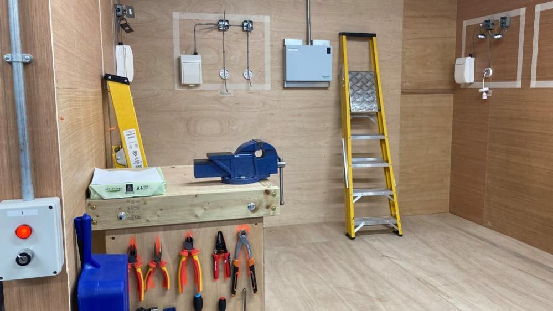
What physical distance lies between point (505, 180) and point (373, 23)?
1.94 m

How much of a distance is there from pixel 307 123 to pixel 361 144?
61cm

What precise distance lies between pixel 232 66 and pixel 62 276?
302 centimetres

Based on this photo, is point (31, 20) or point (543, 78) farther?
point (543, 78)

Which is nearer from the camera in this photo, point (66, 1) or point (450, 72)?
point (66, 1)

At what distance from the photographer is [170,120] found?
396cm

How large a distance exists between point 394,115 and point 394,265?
1.71 meters

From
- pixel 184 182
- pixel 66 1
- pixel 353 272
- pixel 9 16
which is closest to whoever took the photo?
pixel 9 16

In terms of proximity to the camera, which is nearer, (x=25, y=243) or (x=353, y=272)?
(x=25, y=243)

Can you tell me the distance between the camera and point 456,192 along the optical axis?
188 inches

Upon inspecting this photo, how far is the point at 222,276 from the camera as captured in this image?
1.92 metres

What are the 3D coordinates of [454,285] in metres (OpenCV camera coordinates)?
(1.22, 0.89, 3.06)

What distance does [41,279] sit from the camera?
125 centimetres

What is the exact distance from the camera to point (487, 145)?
433 centimetres

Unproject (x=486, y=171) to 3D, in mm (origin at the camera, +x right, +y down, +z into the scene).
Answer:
(2056, 154, 4348)

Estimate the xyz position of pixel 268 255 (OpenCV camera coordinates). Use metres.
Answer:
(-0.07, 0.82, 3.61)

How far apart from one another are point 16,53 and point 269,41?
3113mm

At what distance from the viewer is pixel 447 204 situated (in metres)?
4.89

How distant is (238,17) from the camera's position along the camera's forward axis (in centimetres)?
401

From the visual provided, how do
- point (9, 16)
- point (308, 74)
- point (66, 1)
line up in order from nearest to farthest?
point (9, 16)
point (66, 1)
point (308, 74)

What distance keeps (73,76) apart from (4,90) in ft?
1.21

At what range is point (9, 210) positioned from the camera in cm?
116

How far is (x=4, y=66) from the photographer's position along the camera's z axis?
118cm
